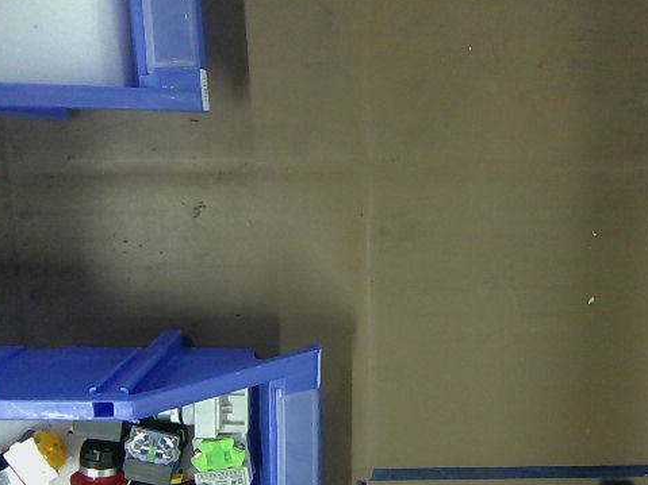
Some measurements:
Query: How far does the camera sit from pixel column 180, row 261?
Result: 18.2 inches
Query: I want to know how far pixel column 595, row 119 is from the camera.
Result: 17.1 inches
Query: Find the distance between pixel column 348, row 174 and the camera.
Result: 17.6 inches
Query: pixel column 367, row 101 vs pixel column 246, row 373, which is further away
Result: pixel column 367, row 101
